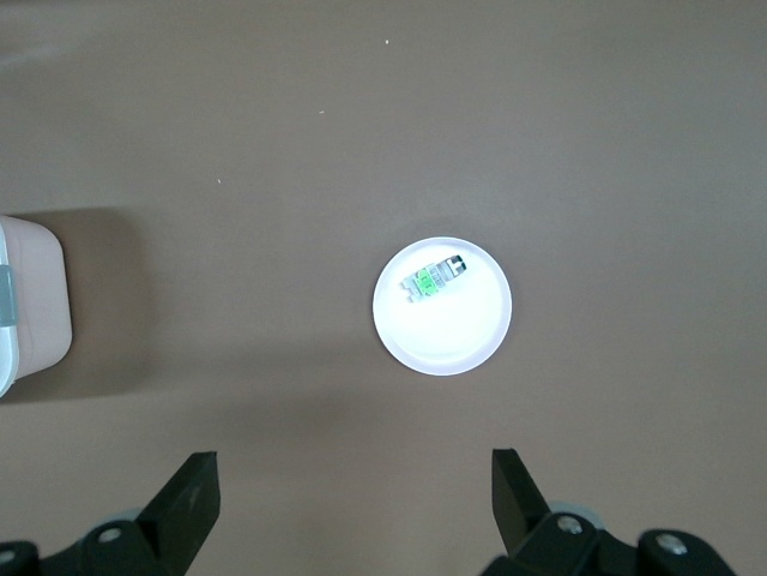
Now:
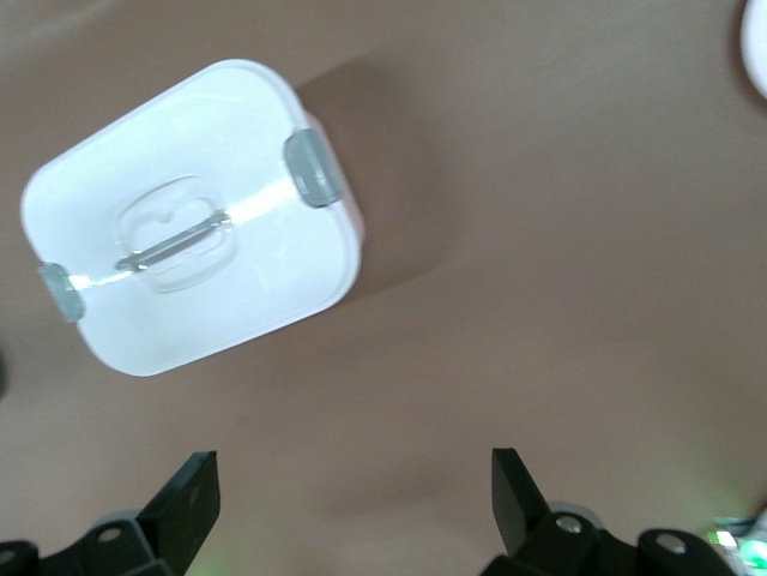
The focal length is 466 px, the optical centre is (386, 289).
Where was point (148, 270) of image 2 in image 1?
out of view
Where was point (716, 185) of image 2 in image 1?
[347, 392]
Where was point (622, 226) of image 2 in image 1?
[277, 402]
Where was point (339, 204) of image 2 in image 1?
[8, 329]
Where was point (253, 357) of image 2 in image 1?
out of view
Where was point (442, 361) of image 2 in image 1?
[108, 476]
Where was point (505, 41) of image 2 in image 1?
[226, 239]
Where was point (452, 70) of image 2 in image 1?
[182, 244]
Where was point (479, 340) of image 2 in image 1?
[145, 464]
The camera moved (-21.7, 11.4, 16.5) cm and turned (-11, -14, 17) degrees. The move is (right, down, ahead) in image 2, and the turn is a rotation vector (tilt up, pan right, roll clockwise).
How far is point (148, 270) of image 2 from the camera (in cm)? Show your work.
Same point in image 1: out of view, so can't triangulate
Estimated depth ≈ 46.1 cm
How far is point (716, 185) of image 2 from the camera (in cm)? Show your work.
Same point in image 1: (347, 392)
Lens distortion: small
Without the rotation = (347, 392) rotated by (11, 14, -17) degrees = (478, 293)
Disparity in x = 478 - 716 = -238 px
Pixels from centre = 478 - 386 = 92 px
Depth = (focal length × move right - pixels from centre × move ahead) / disparity = (466 × (-21.7) - 92 × 16.5) / (-238) = (-10112.2 - 1518) / (-238) = -11630.2 / (-238) = 48.9 cm
